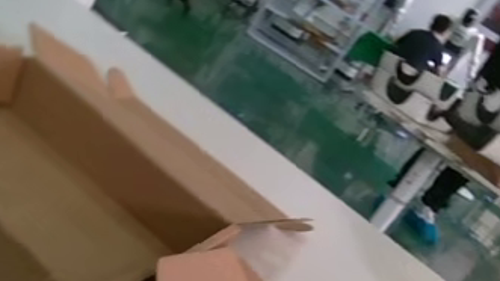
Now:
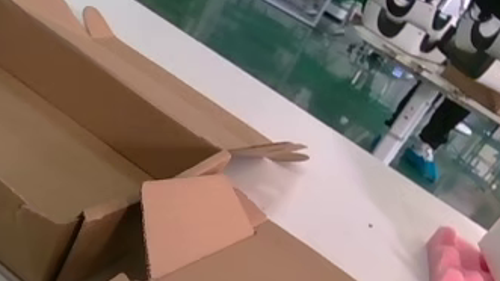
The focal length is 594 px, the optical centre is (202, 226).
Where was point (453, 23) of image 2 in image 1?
[460, 95]
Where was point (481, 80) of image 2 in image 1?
[483, 152]
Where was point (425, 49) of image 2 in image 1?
[430, 117]
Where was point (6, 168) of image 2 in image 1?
[29, 229]
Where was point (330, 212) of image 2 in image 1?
out of view
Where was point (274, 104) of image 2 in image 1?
[282, 171]
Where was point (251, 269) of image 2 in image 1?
out of view
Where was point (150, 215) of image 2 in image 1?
out of view
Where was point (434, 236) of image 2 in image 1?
out of view
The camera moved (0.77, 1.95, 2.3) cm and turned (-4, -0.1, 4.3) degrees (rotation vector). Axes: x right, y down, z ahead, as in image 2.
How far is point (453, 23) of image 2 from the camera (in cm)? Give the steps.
Match in image 1: (460, 95)
Lens distortion: small
Corrected for the turn = (460, 95) rotated by (4, 0.1, -4.3) degrees = (454, 31)
Parallax in y = 31 - 23 = 8 px, too small to triangulate
Depth by eye: about 172.7 cm
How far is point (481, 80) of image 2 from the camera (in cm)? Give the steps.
Match in image 1: (483, 152)
Lens distortion: small
Corrected for the turn = (483, 152) rotated by (4, 0.1, -4.3) degrees = (480, 88)
Parallax in y = 88 - 80 = 8 px, too small to triangulate
Depth by eye: about 161.1 cm
